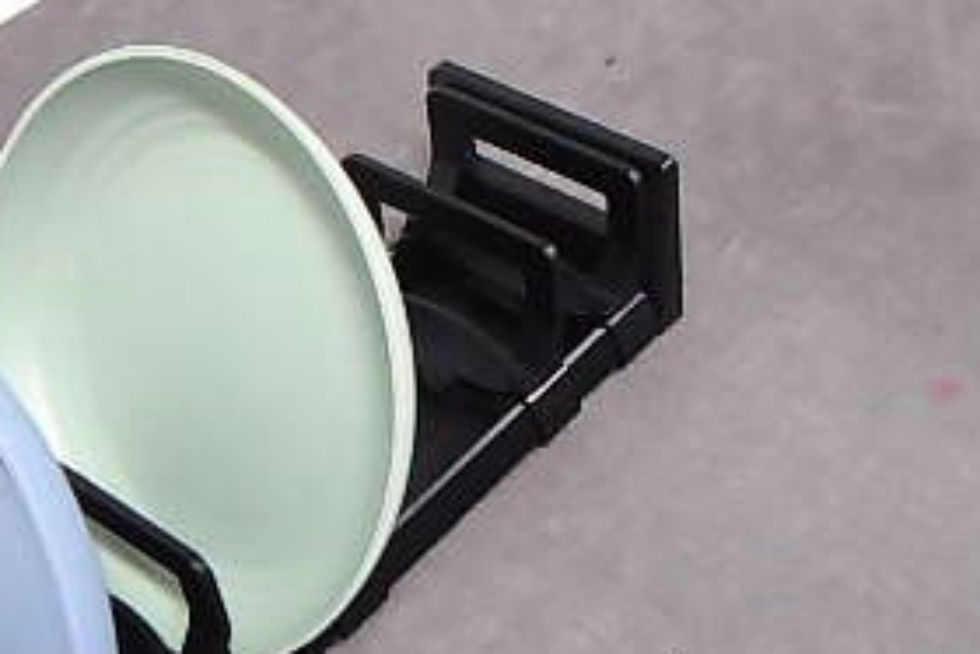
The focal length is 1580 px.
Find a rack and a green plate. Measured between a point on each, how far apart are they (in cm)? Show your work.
Rack: pixel (533, 253), depth ≈ 56.7 cm
Green plate: pixel (183, 288), depth ≈ 52.8 cm
Difference across the image ≈ 11.7 cm
Depth difference = 56.7 − 52.8 = 3.9 cm
Distance = √(difference across the image² + depth difference²) = √(11.7² + 3.9²) = 12.3 cm
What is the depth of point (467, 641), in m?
0.55
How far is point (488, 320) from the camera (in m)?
0.63
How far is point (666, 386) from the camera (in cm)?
62.0
